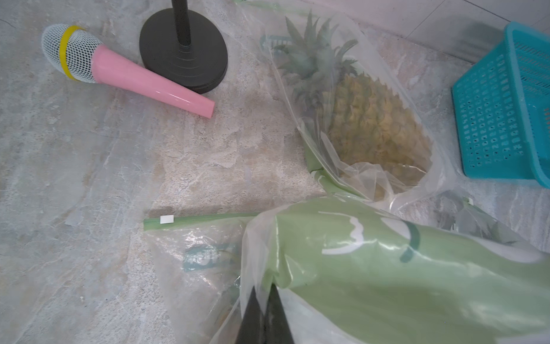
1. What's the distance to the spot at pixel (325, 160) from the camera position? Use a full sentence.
Along the camera's viewing axis, the spot at pixel (325, 160) is 0.224 m out.
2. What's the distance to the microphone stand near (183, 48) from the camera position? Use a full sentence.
Along the camera's viewing axis, the microphone stand near (183, 48) is 0.256 m out.
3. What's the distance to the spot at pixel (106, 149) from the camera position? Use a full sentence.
Along the camera's viewing axis, the spot at pixel (106, 149) is 0.219 m out.
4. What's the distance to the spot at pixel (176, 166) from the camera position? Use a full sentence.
Along the camera's viewing axis, the spot at pixel (176, 166) is 0.239 m out.
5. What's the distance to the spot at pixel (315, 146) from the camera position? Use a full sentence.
Along the camera's viewing axis, the spot at pixel (315, 146) is 0.233 m out.
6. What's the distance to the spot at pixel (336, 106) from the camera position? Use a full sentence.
Along the camera's viewing axis, the spot at pixel (336, 106) is 0.234 m out.
